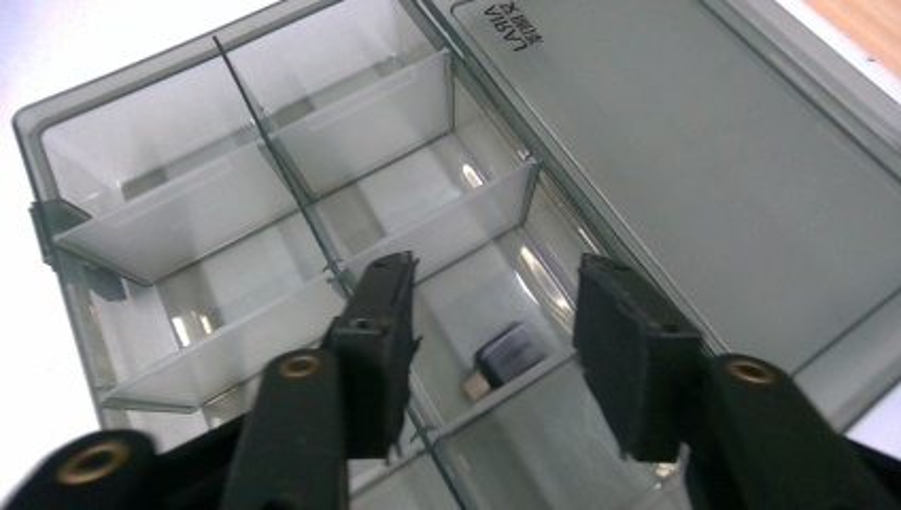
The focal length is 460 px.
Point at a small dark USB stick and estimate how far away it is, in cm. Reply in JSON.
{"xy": [504, 358], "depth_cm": 14.9}
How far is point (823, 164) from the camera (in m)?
0.168
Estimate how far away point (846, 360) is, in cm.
14.2
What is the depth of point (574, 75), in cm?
18.5
